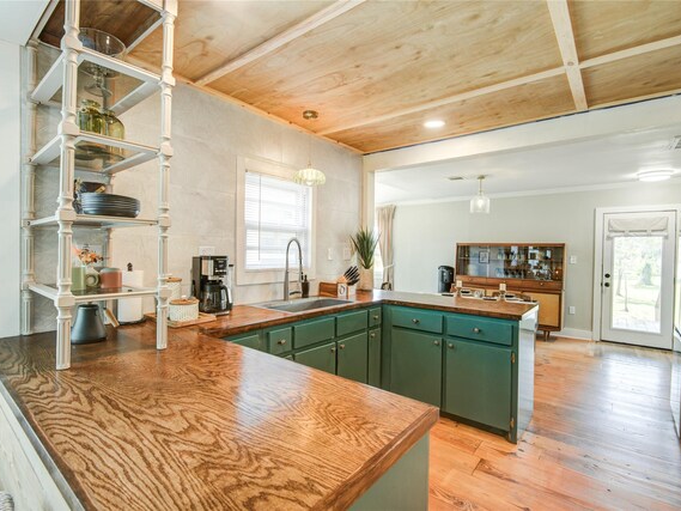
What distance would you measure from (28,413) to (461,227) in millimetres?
6911

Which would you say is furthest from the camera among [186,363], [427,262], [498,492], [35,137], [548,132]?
[427,262]

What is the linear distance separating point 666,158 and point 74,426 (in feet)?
18.0

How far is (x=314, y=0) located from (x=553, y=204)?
5804 millimetres

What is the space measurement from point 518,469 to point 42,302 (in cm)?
269

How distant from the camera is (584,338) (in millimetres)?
5733

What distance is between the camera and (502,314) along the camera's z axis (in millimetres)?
2399

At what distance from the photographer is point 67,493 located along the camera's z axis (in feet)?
1.86

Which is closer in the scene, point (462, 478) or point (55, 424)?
point (55, 424)

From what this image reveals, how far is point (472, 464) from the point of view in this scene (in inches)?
86.2

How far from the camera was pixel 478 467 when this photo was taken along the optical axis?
2.17 meters

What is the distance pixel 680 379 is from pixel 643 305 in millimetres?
3403

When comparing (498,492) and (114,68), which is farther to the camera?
(498,492)

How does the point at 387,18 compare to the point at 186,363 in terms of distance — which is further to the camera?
the point at 387,18

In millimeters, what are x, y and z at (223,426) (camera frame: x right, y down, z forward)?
(-264, 383, 784)

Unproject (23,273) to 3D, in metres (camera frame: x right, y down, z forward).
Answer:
(-1.39, 0.08, 1.49)

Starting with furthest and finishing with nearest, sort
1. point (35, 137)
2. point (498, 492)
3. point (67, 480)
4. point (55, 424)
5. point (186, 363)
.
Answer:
1. point (498, 492)
2. point (35, 137)
3. point (186, 363)
4. point (55, 424)
5. point (67, 480)

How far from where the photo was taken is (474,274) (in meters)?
6.61

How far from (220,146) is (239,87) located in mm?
403

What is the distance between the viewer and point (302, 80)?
7.30ft

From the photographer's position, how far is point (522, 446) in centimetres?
241

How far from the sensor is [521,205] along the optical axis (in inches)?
248

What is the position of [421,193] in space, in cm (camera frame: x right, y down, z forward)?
(147, -113, 653)
